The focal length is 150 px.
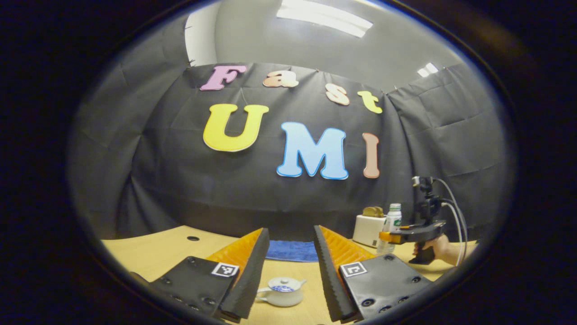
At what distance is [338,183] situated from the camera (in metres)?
0.72

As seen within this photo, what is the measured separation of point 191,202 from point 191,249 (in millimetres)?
295

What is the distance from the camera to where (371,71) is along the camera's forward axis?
102.9cm

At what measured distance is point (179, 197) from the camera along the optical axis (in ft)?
1.90

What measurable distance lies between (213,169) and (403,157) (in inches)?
47.37

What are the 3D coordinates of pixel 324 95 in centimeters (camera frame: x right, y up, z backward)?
(24.0, 55.1, -87.0)

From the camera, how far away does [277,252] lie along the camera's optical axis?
45.2 centimetres

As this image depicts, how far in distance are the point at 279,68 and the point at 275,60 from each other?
7.76 inches

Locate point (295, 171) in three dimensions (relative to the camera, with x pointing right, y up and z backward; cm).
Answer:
(2.8, -3.2, -70.0)

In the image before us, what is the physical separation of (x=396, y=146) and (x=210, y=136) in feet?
3.94

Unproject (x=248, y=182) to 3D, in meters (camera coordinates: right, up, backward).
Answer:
(-0.198, -0.086, -0.655)

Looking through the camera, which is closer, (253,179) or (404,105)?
(253,179)

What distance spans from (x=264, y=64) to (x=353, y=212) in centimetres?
136.5

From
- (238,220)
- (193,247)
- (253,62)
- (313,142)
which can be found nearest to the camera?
(193,247)

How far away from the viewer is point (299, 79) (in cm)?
89.0

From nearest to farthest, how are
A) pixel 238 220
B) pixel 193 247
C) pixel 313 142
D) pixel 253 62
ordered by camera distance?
pixel 193 247 < pixel 238 220 < pixel 313 142 < pixel 253 62

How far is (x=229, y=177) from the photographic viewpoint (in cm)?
64.7

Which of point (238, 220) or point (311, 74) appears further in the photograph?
point (311, 74)

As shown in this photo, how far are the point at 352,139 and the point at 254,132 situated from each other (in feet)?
1.88

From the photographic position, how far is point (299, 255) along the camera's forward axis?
43.6 centimetres

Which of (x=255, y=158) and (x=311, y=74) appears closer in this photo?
(x=255, y=158)

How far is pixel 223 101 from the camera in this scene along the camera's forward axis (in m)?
0.75

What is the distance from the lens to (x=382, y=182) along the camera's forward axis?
76.2cm
